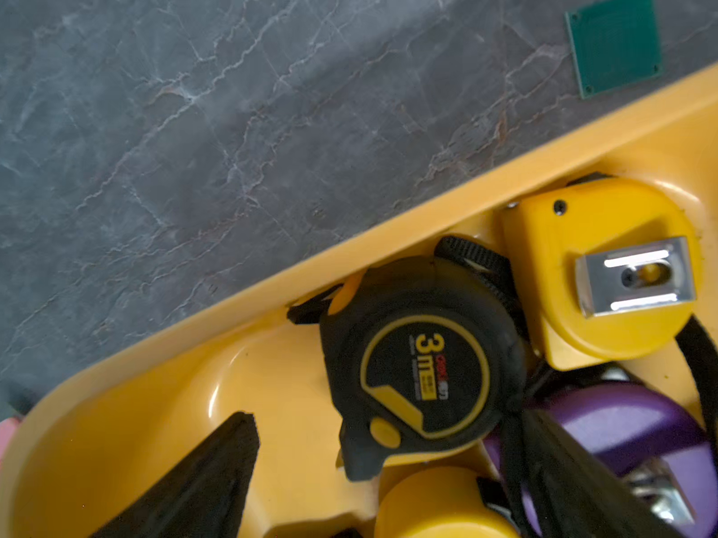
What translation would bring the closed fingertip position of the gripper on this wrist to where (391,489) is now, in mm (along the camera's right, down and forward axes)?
(7, 41, 36)

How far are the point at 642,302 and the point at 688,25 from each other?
9.7 centimetres

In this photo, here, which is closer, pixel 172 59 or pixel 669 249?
pixel 669 249

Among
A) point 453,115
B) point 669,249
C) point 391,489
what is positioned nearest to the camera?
point 669,249

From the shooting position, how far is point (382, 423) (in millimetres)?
98

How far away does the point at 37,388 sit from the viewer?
150 mm

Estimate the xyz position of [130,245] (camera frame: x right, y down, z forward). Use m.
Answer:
(-0.096, -0.009, 0.135)

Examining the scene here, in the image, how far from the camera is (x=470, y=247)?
11.2cm

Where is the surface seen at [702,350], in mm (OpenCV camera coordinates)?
(121, 27, 98)

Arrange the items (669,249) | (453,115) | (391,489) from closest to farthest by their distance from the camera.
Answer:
(669,249)
(453,115)
(391,489)

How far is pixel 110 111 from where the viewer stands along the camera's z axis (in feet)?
0.420

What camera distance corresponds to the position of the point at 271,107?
0.120 meters

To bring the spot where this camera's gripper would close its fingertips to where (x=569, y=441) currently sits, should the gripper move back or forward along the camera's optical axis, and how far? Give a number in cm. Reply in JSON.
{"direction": "back", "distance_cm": 2.2}

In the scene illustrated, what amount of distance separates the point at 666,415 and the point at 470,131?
0.114 meters

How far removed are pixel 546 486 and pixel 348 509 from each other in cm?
9.3

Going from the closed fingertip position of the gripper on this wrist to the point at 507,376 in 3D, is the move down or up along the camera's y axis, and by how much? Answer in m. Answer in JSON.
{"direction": "up", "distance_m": 0.018}

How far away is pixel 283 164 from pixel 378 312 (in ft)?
0.228

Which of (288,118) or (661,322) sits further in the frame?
(288,118)

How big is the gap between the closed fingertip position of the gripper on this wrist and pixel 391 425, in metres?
0.004

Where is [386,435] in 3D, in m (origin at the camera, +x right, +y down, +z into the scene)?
(0.009, 0.051, 0.099)

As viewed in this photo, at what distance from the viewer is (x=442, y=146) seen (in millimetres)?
113

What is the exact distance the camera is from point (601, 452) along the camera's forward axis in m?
0.096

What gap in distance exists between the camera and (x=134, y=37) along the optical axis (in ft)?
0.403

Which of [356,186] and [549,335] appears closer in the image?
[549,335]

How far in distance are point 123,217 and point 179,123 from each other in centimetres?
4.5

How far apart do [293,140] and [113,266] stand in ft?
0.307

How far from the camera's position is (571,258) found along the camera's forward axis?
9.3cm
